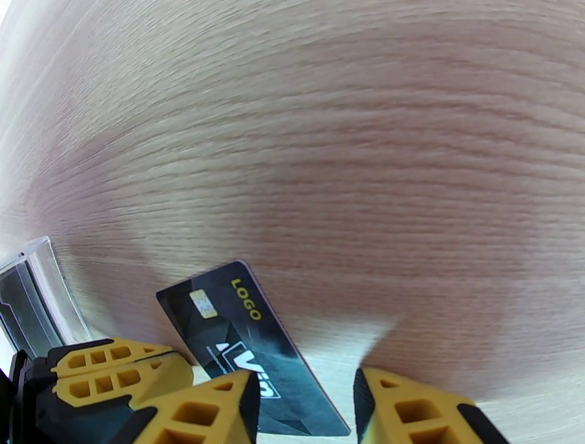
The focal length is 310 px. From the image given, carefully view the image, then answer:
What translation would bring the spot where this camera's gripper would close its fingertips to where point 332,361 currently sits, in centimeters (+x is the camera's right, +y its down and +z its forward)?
(0.7, -0.7, 0.1)

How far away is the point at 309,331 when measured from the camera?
8.9 centimetres

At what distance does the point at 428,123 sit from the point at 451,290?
0.131 feet

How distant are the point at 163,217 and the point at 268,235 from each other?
1.60 inches

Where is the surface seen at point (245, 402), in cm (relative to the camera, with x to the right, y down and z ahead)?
(-1.6, 4.7, 7.2)

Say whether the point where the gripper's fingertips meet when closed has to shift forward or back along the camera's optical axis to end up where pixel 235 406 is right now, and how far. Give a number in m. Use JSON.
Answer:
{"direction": "back", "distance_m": 0.024}

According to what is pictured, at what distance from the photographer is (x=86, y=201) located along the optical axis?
115 mm

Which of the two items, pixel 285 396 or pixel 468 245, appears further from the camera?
pixel 285 396

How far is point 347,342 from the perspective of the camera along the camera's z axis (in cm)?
8.6

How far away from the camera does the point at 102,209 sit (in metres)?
0.110

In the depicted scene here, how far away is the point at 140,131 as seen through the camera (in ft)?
0.287

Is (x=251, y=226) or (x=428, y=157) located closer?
(x=428, y=157)

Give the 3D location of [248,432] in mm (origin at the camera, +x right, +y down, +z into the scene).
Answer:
(-16, 57, 71)

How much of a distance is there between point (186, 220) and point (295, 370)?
0.062 m

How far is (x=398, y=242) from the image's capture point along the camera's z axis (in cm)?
7.0

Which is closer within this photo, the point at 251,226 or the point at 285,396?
the point at 251,226

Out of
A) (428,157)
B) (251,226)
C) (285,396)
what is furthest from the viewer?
(285,396)

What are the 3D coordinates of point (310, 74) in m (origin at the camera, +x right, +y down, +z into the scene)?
(0.001, -0.035, 0.063)

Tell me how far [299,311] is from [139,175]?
0.231 ft

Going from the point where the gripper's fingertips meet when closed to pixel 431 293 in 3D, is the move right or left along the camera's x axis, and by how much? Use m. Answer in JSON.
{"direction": "right", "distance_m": 0.030}

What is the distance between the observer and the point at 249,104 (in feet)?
0.234

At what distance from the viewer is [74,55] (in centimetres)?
9.0

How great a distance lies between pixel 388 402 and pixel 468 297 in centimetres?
3.3

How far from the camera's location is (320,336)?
8.8 cm

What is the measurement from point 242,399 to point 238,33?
9.4 centimetres

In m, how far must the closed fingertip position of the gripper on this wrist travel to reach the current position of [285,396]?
0.024

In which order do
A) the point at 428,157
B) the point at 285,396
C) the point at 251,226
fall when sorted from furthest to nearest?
the point at 285,396, the point at 251,226, the point at 428,157
